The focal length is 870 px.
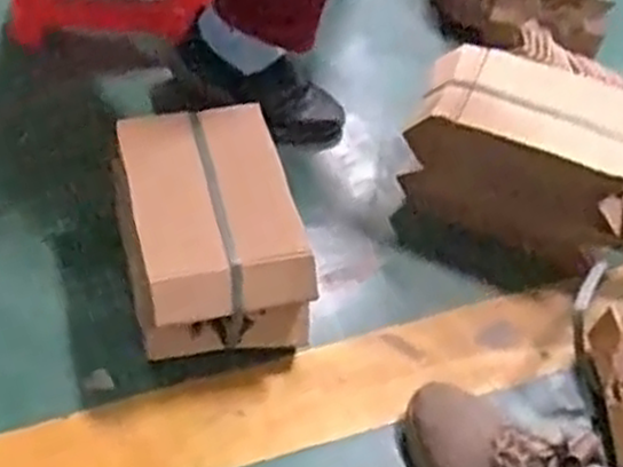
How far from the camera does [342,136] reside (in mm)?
1149

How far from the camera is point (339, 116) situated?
3.777 ft

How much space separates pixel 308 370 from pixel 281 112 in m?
0.384

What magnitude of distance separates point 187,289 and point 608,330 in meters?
0.443

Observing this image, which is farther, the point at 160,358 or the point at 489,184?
the point at 489,184

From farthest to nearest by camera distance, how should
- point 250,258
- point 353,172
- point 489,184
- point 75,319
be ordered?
1. point 353,172
2. point 489,184
3. point 75,319
4. point 250,258

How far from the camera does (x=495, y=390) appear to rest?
927mm

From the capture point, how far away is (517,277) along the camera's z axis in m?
1.035

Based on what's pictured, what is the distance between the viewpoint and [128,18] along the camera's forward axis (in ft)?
3.922

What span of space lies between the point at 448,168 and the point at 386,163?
0.416 feet

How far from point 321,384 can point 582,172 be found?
35.6 centimetres

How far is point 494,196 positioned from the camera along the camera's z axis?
3.276 ft

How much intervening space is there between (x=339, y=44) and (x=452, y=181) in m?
0.331

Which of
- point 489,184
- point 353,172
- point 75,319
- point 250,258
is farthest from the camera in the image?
point 353,172

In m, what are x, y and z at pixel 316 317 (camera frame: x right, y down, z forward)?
(0.005, 0.095, 0.991)

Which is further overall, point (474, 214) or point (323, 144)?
point (323, 144)

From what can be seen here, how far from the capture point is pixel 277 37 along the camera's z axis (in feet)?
3.499

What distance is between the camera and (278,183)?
89.0 cm

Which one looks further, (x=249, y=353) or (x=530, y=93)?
(x=530, y=93)

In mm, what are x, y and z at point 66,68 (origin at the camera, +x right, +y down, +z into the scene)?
(-332, -227, 1155)

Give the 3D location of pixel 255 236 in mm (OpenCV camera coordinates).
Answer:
(-53, 3, 829)

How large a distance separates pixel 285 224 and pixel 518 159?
281 millimetres

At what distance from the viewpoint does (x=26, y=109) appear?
112.0 centimetres
